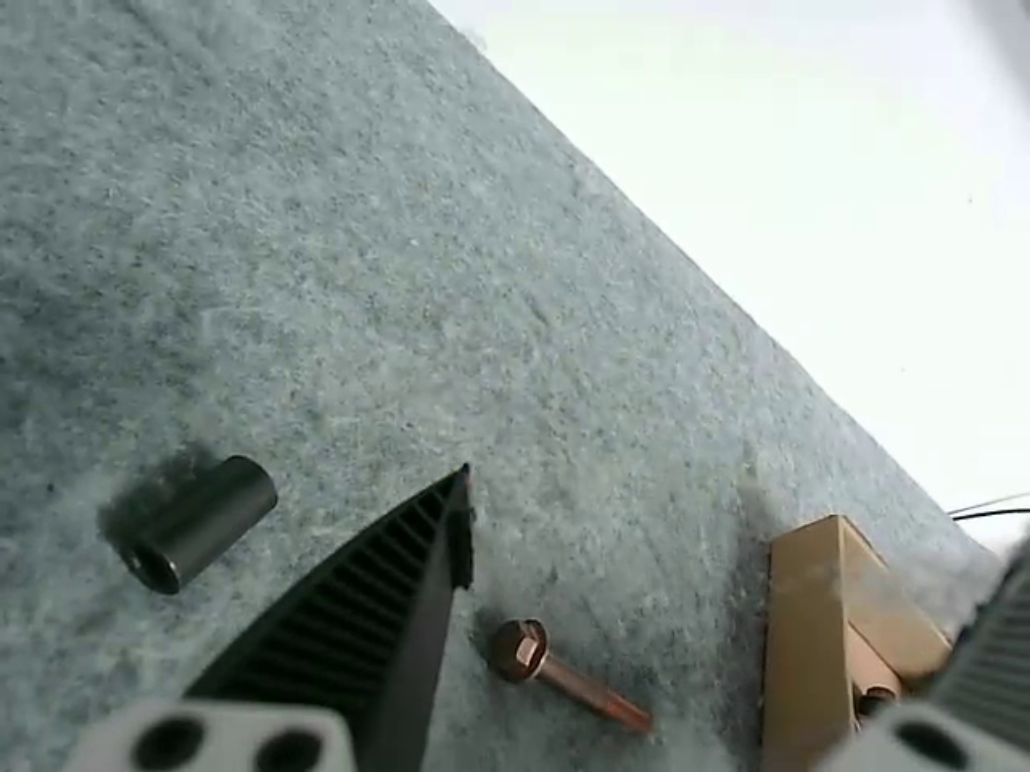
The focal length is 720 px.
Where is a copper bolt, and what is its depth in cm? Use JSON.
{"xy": [567, 677], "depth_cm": 23.0}
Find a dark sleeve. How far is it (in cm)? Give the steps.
Location: (198, 521)
Opposite edges: (177, 487), (218, 556)
Apparent size = √((218 − 177)² + (556 − 487)²) = 80 px
Physical size ≈ 1.9 cm
Depth = focal length × physical size ÷ apparent size = 720 × 1.9 ÷ 80 = 17.1 cm
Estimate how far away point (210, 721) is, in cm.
7.3
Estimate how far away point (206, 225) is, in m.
0.22
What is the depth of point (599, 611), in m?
0.27
